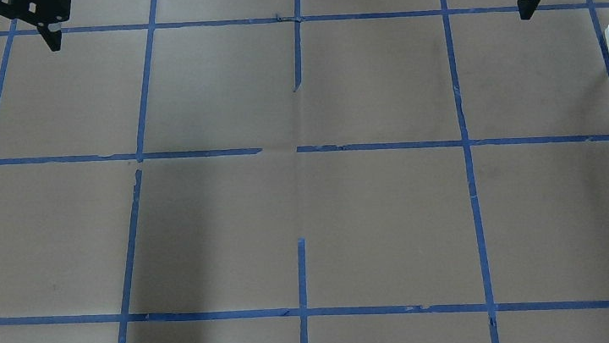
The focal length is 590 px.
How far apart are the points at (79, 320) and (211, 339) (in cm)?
18.4
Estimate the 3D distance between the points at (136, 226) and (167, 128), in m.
0.158
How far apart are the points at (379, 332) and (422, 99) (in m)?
0.356
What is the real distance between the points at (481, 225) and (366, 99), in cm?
25.3
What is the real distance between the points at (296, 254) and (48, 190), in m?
0.382
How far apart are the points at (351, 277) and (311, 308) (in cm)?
6.8
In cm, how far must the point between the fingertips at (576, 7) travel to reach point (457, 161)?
36.9
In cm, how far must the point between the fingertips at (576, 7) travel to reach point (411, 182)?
37.8
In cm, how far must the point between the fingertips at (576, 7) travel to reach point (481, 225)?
37.8
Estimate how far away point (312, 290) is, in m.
0.795
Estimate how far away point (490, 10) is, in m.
0.965
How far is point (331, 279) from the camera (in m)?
0.800
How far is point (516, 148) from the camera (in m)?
0.865
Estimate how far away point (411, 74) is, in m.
0.921
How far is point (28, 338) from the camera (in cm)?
79.4
